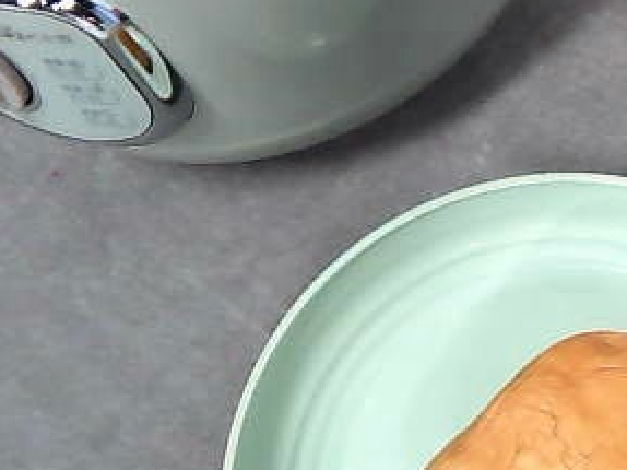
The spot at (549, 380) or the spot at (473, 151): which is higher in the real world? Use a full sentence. The one that's higher is the spot at (549, 380).
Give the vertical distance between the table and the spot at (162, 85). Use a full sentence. The spot at (162, 85) is 7.8 cm above the table.
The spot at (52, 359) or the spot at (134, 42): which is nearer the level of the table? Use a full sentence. The one that's lower is the spot at (52, 359).
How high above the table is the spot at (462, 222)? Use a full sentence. Measured up from the table, the spot at (462, 222) is at 2.0 cm.
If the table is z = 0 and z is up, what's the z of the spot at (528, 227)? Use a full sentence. Relative to the table, the height of the spot at (528, 227) is 1.5 cm.
